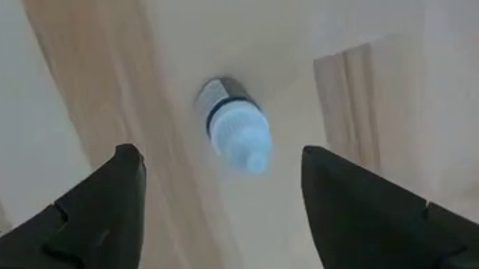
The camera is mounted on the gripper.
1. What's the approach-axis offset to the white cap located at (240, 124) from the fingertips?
26 mm
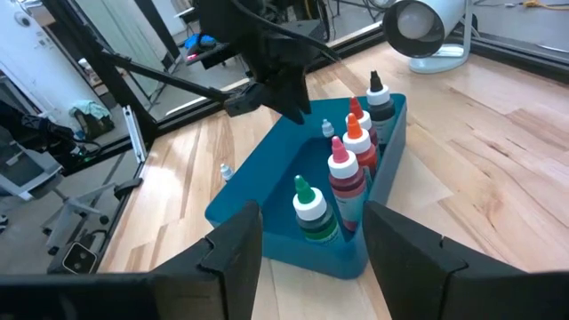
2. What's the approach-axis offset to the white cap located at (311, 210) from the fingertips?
121 mm
